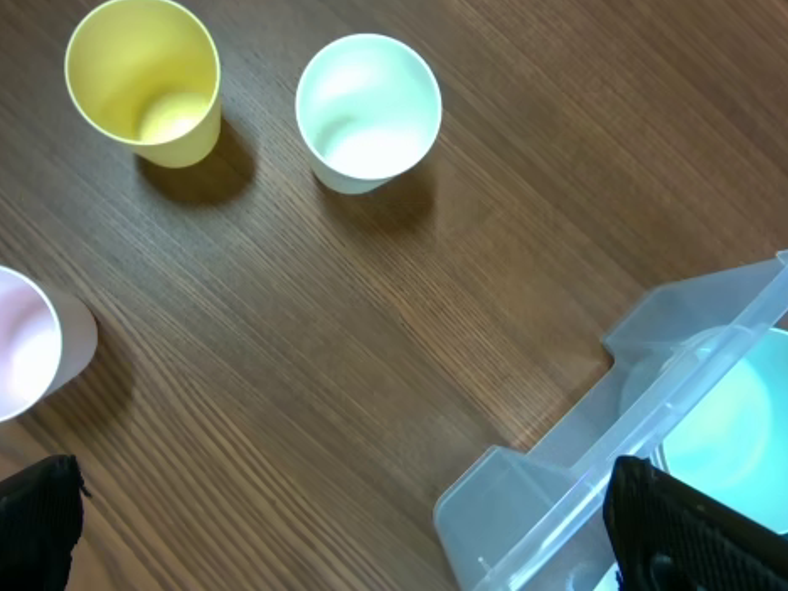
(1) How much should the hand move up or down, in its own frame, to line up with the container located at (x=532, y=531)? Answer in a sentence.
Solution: The gripper should go 0.122 metres down.
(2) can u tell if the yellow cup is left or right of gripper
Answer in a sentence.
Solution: The answer is left.
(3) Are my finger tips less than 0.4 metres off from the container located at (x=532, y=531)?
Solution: Yes
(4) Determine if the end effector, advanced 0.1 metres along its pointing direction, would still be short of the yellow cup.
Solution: Yes
